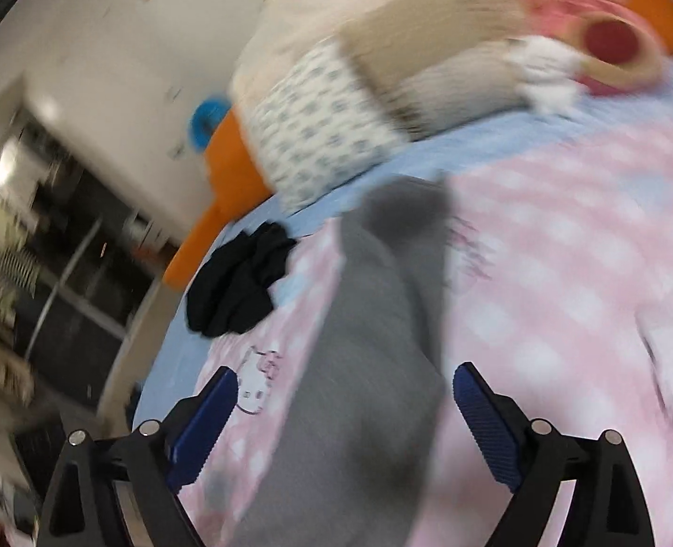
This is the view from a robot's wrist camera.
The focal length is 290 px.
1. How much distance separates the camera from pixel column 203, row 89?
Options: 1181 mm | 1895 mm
1181 mm
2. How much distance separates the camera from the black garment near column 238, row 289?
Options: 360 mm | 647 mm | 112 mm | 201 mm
647 mm
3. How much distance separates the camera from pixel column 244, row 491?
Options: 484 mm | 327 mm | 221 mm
327 mm
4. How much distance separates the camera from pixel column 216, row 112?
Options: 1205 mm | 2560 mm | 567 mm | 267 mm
1205 mm
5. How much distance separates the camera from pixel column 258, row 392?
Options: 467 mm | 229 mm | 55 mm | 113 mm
467 mm
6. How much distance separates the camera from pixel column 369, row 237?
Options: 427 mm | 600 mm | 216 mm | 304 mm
427 mm
